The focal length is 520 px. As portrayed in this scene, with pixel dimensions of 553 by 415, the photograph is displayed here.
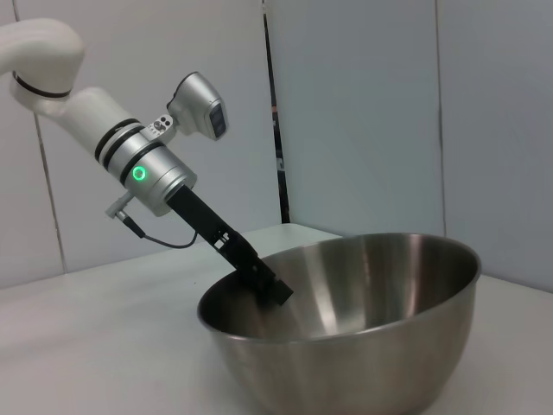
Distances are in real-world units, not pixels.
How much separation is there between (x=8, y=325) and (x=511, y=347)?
1.854 feet

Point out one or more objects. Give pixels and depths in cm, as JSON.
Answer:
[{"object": "bowl", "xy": [363, 347], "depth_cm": 32.0}]

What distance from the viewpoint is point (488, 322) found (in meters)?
0.524

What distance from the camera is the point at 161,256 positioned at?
89.4 centimetres

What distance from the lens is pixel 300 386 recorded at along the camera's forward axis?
33.8 cm

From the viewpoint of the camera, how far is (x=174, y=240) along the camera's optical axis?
36.68 inches

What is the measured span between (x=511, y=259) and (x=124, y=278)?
1.749ft

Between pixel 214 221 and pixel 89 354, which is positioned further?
pixel 89 354

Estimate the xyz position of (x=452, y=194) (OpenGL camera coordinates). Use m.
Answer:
(0.217, 0.018, -0.671)

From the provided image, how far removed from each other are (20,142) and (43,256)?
0.586 ft

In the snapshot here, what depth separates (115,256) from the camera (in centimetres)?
88.1

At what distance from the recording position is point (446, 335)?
342 millimetres

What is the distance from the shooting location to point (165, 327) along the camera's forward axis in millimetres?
589

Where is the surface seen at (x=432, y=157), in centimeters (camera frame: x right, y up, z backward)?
(19.6, 6.7, -68.6)

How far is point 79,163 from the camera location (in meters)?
0.830

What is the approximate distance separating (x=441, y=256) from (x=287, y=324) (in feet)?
0.519

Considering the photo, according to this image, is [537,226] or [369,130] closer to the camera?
[537,226]

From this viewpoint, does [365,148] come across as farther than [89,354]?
Yes
